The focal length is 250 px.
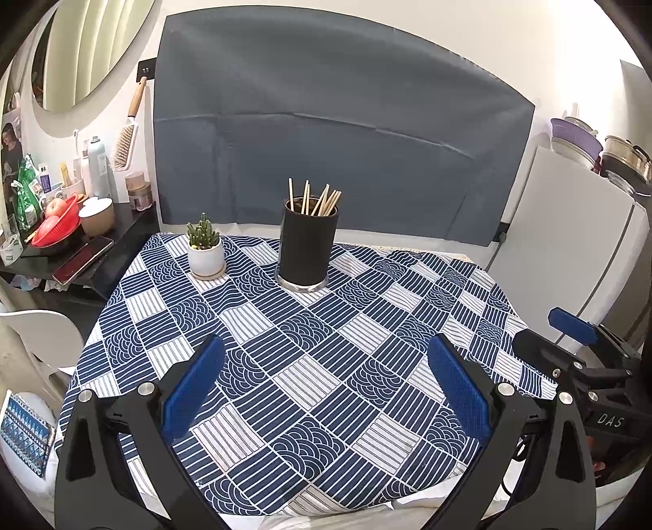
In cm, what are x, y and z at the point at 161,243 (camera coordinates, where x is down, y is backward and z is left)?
(-5.9, -55.3, 42.4)

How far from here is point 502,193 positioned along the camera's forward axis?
28.37 inches

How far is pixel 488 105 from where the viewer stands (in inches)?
20.88

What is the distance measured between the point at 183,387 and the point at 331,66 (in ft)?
2.14

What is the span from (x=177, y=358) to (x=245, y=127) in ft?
1.72

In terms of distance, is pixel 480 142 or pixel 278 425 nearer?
pixel 278 425

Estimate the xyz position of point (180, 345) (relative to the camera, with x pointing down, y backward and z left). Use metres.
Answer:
(0.129, -0.346, 0.235)

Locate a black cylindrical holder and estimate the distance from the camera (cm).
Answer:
(308, 247), 45.5 cm

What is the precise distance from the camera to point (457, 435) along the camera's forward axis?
0.922 feet

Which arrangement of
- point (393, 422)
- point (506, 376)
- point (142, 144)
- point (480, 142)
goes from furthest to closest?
point (480, 142) → point (142, 144) → point (506, 376) → point (393, 422)

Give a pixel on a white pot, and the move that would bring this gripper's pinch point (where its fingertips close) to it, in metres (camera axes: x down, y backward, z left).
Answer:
(205,255), offset (-0.055, -0.315, 0.230)

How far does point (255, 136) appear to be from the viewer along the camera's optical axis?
54.3cm

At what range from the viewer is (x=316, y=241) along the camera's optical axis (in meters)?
0.45

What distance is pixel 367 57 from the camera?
0.45m

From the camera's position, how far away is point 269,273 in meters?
0.54

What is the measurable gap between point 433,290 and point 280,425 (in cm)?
46.7

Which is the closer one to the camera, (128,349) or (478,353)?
(128,349)

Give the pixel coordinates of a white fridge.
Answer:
(571, 237)

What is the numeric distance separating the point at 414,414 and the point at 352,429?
0.10 m

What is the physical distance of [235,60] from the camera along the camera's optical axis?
41.8 centimetres

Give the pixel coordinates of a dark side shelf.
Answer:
[73,253]
